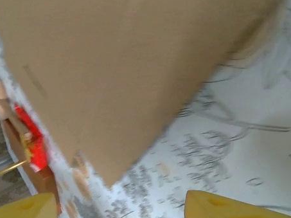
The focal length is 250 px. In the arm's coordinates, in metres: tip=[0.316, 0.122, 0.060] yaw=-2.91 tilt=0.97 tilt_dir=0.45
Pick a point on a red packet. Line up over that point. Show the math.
Red packet: at (34, 143)
Where the gripper would land: (205, 149)
Error right in the picture ≈ -0.233 m
Error up in the picture ≈ -0.157 m (as if seen from straight overhead; perspective puts the point's pixel above the landing spot)
Picture right, in the arm's axes = (cos(yaw), sin(yaw)) = (cos(-2.91), sin(-2.91)) = (-0.973, -0.230)
Picture up, in the arm's axes = (-sin(yaw), cos(yaw)) = (0.230, -0.973)
Move = error right × picture right + error up × picture up = -0.233 × (-0.973, -0.230) + (-0.157) × (0.230, -0.973) = (0.191, 0.206) m
New position = tip + move = (0.316, 0.122) + (0.191, 0.206) = (0.507, 0.328) m
Distance to move = √(0.191² + 0.206²) = 0.281 m
Already lined up (within 0.02 m)? 0.281 ≥ 0.02, so no
